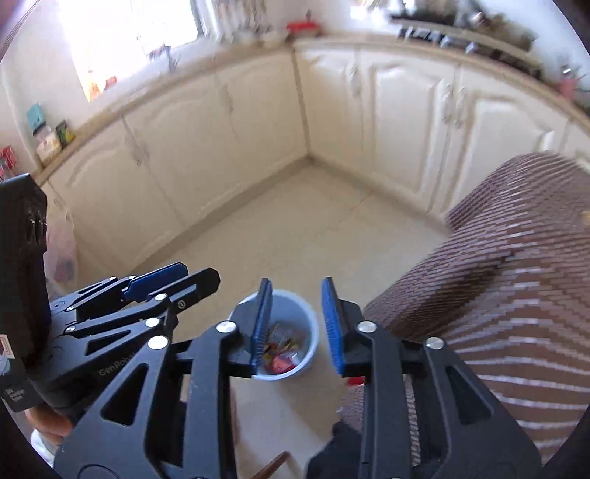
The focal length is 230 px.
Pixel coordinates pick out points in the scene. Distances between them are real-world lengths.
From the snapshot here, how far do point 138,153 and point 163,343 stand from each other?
0.97 metres

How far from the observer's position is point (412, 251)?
89.6cm

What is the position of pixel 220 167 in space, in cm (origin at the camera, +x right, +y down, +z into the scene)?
(-37.1, -29.2, 103.5)

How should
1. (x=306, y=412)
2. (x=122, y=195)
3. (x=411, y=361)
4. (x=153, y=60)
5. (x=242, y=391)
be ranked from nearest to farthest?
(x=411, y=361) < (x=306, y=412) < (x=242, y=391) < (x=122, y=195) < (x=153, y=60)

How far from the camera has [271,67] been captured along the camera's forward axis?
2.939ft

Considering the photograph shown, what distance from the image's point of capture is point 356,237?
100.2cm

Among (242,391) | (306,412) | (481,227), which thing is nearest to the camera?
(481,227)

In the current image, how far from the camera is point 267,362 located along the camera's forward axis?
65.9 cm

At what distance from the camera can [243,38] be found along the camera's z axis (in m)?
1.13

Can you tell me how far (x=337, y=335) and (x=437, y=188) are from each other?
0.93 metres

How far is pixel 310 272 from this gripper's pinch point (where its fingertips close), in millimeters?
804

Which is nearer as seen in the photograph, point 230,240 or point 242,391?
point 242,391

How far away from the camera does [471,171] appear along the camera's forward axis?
615mm

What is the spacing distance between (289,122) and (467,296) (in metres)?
1.20

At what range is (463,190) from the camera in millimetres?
687

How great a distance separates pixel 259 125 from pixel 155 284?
1059 mm

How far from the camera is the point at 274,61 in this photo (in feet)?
2.91

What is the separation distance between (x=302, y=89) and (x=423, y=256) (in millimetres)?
1016

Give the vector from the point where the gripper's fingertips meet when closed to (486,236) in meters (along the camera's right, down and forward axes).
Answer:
(0.163, -0.029, 0.018)

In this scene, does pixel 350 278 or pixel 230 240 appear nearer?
pixel 350 278

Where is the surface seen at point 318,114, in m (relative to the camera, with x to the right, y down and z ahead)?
(0.110, -0.600, 1.091)

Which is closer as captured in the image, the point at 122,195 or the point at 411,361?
the point at 411,361

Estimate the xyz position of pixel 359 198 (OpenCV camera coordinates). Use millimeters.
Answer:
(328, -154, 1166)

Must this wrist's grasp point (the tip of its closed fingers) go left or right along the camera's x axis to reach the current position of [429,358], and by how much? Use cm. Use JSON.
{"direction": "right", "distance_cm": 3.9}

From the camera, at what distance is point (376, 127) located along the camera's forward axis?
86.4 cm

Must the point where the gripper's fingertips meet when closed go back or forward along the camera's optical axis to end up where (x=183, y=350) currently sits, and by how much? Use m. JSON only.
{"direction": "back", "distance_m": 0.067}

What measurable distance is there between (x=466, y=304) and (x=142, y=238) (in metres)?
1.19
